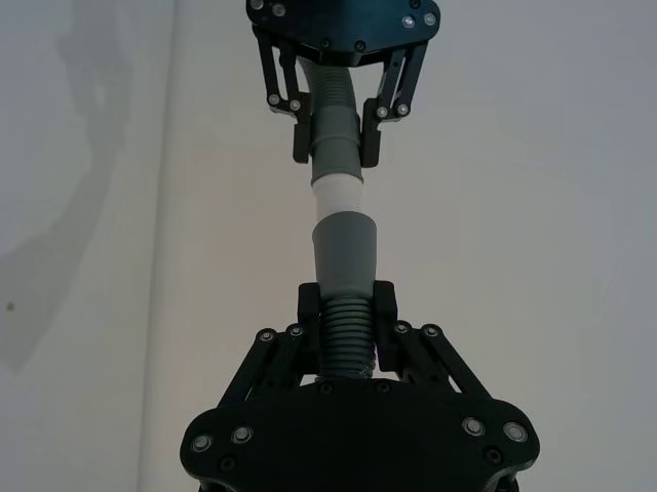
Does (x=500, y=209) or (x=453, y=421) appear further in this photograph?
(x=500, y=209)

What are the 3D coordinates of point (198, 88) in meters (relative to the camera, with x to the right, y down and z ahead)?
(-0.156, -0.187, 0.476)

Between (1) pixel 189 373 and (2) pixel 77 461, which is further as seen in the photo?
(1) pixel 189 373

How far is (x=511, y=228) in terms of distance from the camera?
0.45 metres

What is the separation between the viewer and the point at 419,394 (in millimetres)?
112

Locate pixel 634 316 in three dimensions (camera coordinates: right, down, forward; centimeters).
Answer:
(32.4, 7.5, 42.5)

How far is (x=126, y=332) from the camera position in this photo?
357 mm

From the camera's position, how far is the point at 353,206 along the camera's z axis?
0.17 m

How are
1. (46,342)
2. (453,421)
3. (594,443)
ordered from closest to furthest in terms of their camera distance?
(453,421) → (46,342) → (594,443)

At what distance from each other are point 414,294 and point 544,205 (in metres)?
0.18

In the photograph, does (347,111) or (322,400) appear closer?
(322,400)

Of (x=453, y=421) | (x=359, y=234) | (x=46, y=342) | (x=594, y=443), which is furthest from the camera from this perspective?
(x=594, y=443)

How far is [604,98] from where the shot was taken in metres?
0.47

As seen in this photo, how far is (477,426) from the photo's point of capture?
0.346ft

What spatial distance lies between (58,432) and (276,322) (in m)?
0.21

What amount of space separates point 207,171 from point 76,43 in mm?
190

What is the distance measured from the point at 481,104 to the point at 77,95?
1.359ft

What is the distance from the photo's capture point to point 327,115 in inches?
7.33

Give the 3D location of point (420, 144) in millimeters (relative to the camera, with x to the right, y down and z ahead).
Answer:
(104, -118, 466)

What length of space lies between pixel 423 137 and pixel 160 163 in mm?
290

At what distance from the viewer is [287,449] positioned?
10.2 centimetres

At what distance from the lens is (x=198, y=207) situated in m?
0.47

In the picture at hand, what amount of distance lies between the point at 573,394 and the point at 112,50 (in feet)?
1.80
